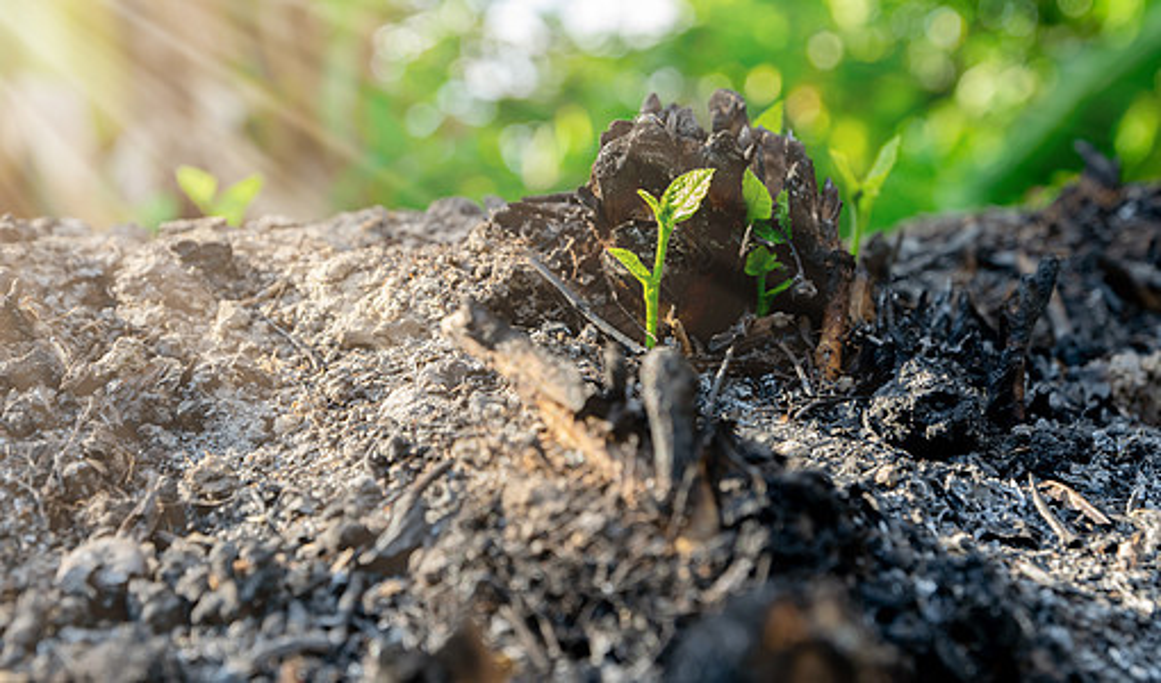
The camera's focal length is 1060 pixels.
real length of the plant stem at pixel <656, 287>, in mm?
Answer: Around 34 mm, longest side.
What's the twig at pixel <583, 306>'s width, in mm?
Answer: It's about 3 mm across.
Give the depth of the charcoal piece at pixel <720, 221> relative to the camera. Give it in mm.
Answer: It's roughly 310 mm from the lens.
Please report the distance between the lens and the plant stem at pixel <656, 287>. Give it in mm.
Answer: It's roughly 286 mm from the lens.
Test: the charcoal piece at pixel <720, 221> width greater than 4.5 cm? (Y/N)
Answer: Y.
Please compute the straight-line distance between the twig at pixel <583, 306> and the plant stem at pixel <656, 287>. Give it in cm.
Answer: Approximately 2.7 cm.
